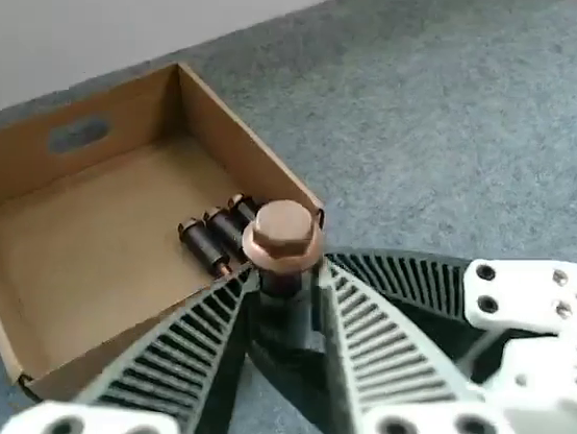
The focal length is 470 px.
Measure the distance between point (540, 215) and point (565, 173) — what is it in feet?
0.176

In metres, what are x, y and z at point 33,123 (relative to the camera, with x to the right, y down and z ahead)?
(-0.167, -0.061, 0.306)

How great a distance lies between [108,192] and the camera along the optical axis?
0.346 meters

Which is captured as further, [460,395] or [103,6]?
[103,6]

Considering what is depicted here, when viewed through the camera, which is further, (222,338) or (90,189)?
(90,189)

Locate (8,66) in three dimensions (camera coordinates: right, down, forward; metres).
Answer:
(-0.243, -0.131, 0.404)

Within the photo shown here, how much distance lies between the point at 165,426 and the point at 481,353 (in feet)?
0.342

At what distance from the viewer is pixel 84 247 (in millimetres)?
320

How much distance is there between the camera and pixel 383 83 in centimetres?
43.6

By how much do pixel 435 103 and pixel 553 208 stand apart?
5.11 inches

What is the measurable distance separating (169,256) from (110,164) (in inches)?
3.76

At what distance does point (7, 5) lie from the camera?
14.62 inches

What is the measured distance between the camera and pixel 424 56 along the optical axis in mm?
458

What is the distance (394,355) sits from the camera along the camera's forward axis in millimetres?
91

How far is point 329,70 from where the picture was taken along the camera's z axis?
0.445 m

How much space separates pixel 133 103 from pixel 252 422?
226 millimetres

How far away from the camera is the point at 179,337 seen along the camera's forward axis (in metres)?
0.097

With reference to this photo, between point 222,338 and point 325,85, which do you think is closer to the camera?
point 222,338

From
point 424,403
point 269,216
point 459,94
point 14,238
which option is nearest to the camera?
point 424,403

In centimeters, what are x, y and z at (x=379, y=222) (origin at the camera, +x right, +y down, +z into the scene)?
(6.7, 0.4, 34.8)

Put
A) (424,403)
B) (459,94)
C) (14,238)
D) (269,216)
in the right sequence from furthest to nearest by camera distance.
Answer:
(459,94), (14,238), (269,216), (424,403)

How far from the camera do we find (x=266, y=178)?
0.297 metres

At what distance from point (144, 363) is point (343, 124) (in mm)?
340
